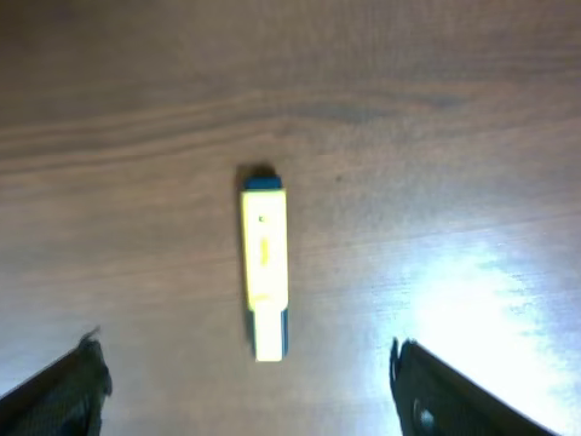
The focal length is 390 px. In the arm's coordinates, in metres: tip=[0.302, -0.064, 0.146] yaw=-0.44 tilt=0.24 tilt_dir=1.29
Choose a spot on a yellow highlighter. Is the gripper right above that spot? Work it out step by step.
Yellow highlighter: at (264, 218)
Going straight down, the gripper lands at: (262, 229)
Offset right in the picture ≈ 0.001 m
Offset up in the picture ≈ 0.006 m
Picture right, in the arm's axes = (cos(yaw), sin(yaw)) = (cos(-0.44), sin(-0.44)) = (0.905, -0.426)
Picture up, in the arm's axes = (-sin(yaw), cos(yaw)) = (0.426, 0.905)
Move = offset right × picture right + offset up × picture up = 0.001 × (0.905, -0.426) + 0.006 × (0.426, 0.905) = (0.003, 0.005) m
New position = tip + move = (0.302, -0.064) + (0.003, 0.005) = (0.305, -0.059) m
Length of the move = √(0.003² + 0.005²) = 0.006 m
Lined up (within 0.02 m)? 0.006 < 0.02, so yes
